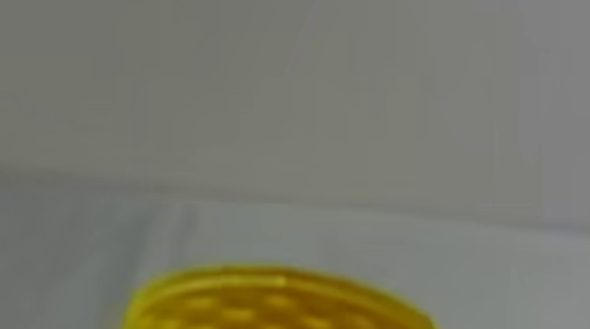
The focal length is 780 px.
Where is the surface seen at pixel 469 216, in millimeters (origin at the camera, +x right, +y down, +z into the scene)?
(167, 49, 724)

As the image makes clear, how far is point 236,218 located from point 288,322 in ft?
0.76

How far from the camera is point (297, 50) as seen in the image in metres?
0.66

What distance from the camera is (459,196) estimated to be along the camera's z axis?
2.346 ft

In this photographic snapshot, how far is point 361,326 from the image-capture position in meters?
0.47

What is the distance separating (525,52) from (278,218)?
0.882 feet

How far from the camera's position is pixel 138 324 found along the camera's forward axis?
1.394 ft

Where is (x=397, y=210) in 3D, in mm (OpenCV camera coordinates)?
(97, 43, 725)

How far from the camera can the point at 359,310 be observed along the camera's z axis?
0.47 metres

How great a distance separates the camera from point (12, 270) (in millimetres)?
603

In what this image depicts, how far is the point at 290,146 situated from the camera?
70.0 cm

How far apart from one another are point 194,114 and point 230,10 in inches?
4.06

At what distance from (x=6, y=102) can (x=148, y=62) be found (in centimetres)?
14.7

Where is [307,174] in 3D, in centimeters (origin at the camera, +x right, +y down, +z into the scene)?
(1.2, 0.9, 71.2)

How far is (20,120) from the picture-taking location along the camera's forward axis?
698 millimetres

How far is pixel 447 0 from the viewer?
63.3 cm

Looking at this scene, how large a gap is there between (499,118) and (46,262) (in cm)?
41.3

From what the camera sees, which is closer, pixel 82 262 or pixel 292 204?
pixel 82 262
